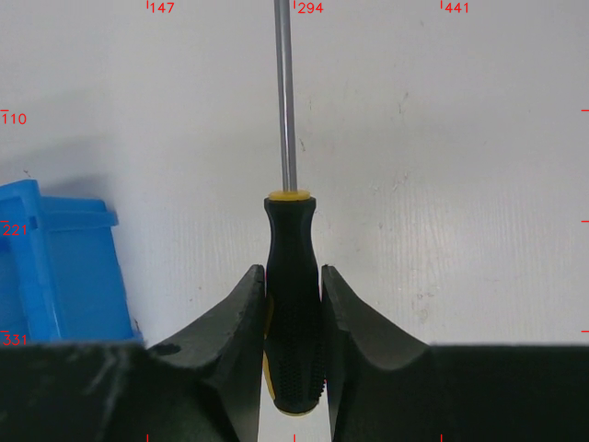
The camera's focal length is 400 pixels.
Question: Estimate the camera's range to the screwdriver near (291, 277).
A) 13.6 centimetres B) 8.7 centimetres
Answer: A

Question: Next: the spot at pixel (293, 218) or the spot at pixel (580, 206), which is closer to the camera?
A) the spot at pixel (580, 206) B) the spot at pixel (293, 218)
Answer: B

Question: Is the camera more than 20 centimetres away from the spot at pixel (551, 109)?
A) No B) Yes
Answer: B

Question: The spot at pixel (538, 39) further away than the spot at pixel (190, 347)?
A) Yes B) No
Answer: A

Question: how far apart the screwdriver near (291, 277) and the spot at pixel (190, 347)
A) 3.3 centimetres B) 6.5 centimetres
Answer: B

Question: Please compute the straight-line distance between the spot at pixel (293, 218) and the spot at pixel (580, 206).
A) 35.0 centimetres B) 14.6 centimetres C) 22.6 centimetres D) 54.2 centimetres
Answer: A

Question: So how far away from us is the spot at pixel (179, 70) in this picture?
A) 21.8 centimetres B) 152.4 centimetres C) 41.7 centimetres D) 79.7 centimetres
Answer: C

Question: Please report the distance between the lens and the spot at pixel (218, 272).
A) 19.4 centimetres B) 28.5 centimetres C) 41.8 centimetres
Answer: C

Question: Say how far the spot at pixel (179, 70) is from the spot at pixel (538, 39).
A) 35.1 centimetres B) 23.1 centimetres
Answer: A

